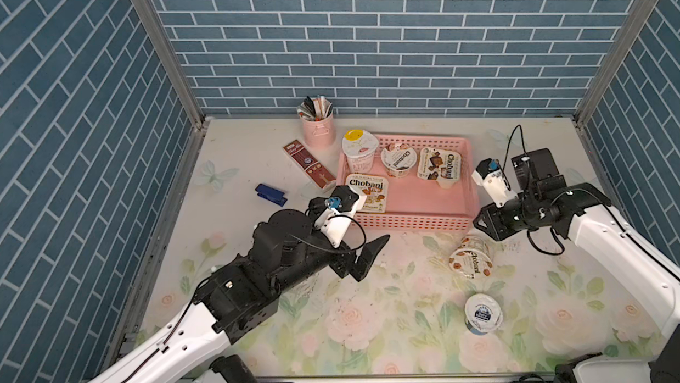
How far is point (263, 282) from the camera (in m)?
0.538
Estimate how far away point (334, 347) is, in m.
0.824
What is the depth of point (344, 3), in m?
0.980
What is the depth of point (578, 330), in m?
0.849
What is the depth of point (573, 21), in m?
1.020
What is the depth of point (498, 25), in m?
1.032
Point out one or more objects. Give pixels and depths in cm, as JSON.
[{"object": "round Chobani yogurt dark", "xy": [397, 159], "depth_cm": 105.9}, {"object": "white yellow yogurt cup", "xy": [360, 146], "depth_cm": 102.6}, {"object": "small blue white yogurt cup", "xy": [483, 313], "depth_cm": 81.0}, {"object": "pink pen cup", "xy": [322, 133], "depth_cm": 109.6}, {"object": "blue small eraser", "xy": [273, 194], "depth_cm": 103.3}, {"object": "red pencil box", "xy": [313, 167], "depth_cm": 109.3}]
